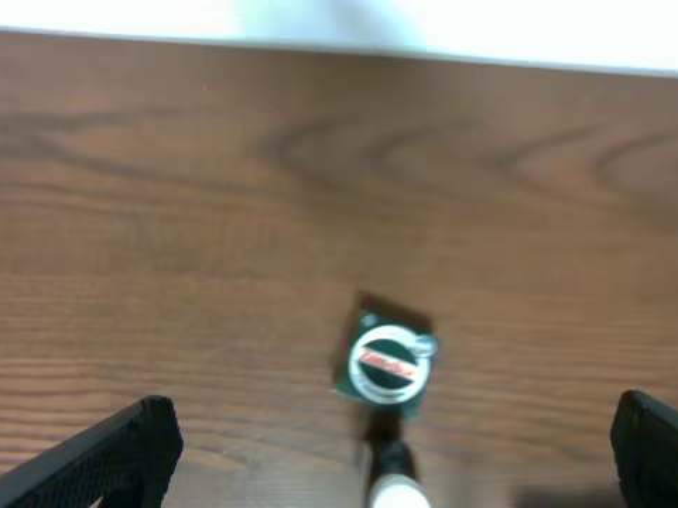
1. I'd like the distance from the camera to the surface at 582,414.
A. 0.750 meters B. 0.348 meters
B.
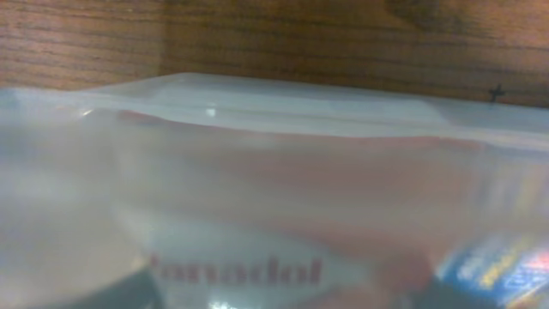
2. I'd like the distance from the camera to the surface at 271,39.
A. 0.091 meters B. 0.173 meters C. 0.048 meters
A.
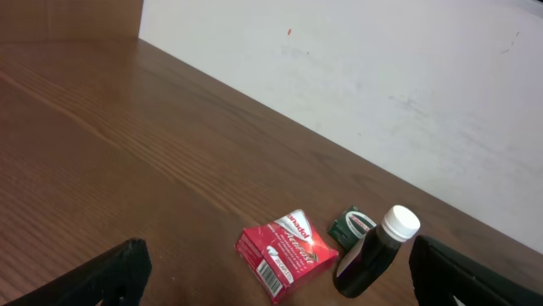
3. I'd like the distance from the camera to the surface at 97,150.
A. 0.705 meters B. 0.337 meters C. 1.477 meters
B.
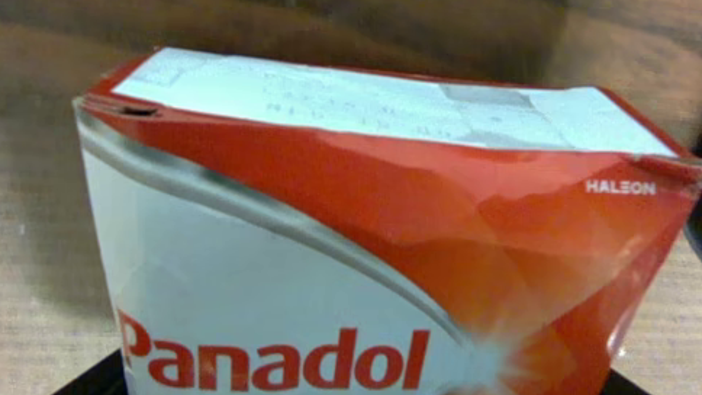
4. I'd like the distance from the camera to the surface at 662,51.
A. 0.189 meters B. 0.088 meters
B.
